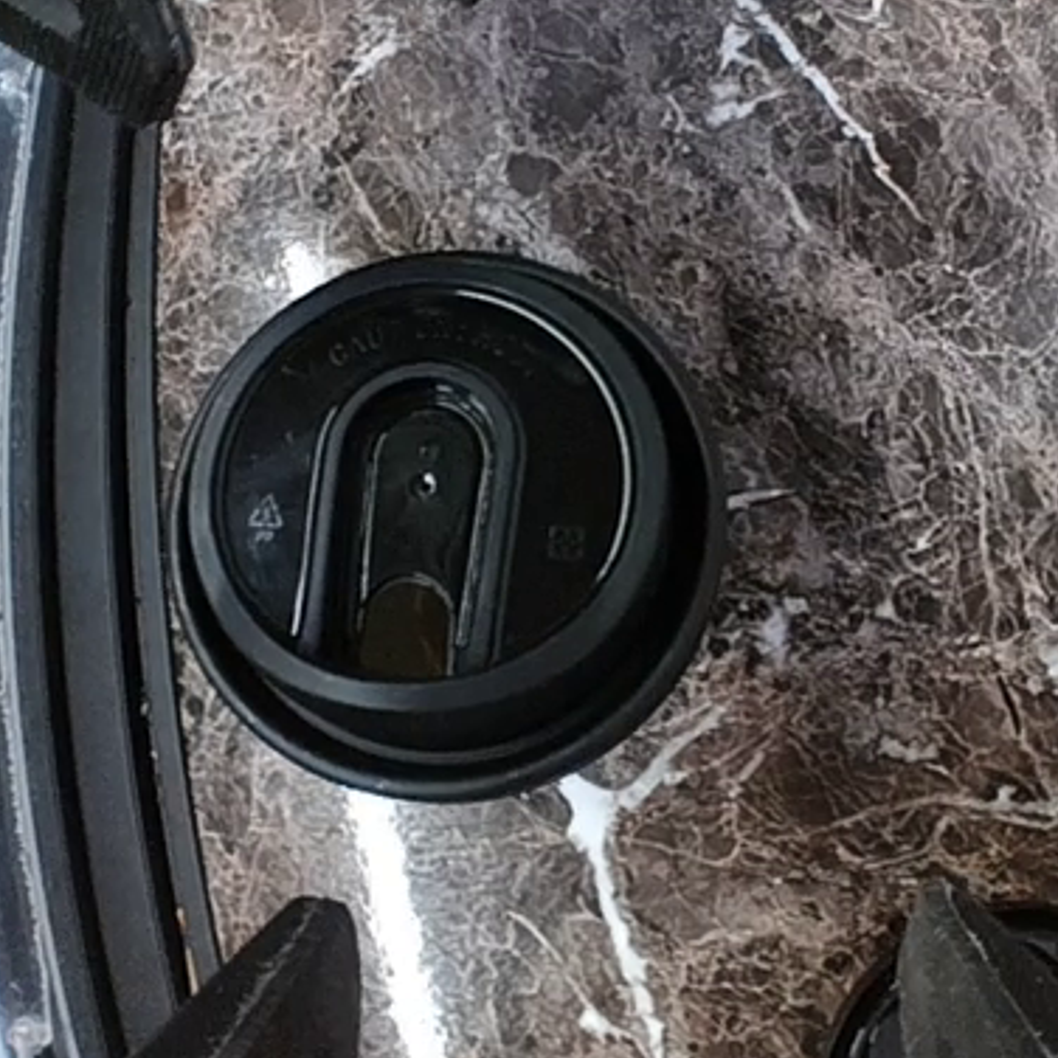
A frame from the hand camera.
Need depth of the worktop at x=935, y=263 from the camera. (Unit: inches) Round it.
11 inches

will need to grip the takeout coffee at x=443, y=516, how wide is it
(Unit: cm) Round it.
8 centimetres

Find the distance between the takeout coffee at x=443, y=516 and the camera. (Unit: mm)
136 millimetres

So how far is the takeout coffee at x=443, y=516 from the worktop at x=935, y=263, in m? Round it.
0.19 metres

